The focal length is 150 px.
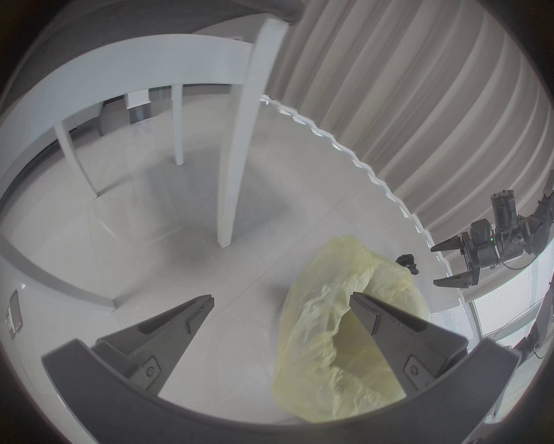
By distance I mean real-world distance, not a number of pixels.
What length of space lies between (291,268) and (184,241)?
0.306 metres

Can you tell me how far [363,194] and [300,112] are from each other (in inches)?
37.61

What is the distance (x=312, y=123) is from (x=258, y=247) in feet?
4.280

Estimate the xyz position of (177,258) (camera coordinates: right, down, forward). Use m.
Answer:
(-0.252, 0.089, 0.326)

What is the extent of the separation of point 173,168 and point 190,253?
0.341 metres

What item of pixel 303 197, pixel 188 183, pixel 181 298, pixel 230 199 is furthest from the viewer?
pixel 303 197

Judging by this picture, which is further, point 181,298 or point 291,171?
point 291,171

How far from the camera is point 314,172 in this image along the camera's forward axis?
0.750 meters

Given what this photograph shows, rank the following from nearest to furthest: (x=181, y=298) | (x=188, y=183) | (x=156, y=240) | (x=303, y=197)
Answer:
(x=181, y=298)
(x=156, y=240)
(x=188, y=183)
(x=303, y=197)

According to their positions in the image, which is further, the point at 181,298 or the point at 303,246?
the point at 303,246

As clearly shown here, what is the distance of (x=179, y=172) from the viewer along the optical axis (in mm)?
467

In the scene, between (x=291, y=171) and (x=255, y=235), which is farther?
(x=291, y=171)

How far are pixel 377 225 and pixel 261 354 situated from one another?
0.762 meters

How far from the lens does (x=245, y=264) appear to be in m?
0.381

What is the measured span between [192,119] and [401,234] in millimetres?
1432

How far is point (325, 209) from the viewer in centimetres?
61.1

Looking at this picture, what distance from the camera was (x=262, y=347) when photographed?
282 mm

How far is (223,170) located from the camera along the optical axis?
0.639 ft

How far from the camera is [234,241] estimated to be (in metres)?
0.404

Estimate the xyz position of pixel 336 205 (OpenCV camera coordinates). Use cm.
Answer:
(27.1, -7.7, 65.4)

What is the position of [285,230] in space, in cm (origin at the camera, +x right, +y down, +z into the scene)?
(2.6, 2.6, 48.3)

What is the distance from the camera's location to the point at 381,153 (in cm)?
96.0

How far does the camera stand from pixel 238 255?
0.387 m
